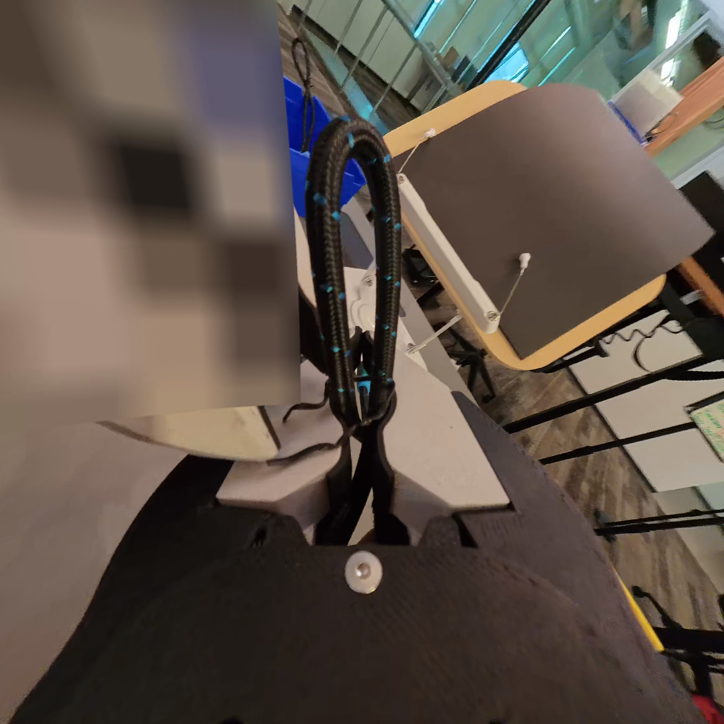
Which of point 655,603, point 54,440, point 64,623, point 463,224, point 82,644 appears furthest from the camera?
point 655,603

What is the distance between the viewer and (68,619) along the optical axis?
6.81 inches

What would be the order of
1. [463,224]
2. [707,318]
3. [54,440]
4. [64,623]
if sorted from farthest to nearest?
[707,318] → [463,224] → [54,440] → [64,623]

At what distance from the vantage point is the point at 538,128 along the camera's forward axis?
0.391 m

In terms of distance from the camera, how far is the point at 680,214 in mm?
402

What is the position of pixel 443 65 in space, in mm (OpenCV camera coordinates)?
(1158, -4209, 4352)

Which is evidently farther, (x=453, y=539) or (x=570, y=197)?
(x=570, y=197)

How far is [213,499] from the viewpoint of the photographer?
2.53 inches

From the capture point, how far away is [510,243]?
0.359 metres

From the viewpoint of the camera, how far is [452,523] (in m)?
0.060

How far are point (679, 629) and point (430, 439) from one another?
264.8 centimetres

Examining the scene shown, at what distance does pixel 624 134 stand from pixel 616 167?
0.264 feet

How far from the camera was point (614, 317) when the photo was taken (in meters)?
0.349

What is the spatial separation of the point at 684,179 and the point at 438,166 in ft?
12.469

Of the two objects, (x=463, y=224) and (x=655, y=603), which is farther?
(x=655, y=603)

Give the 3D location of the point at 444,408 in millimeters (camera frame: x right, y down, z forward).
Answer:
(24, 13, 88)

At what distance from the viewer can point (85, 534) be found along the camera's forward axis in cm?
19.3

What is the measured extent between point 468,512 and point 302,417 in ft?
0.152

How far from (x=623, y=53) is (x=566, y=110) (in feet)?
17.964

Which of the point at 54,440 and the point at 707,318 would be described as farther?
the point at 707,318

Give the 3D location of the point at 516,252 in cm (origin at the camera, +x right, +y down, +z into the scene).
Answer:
(18.0, -12.7, 35.7)

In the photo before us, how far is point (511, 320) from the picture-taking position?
34.5 centimetres
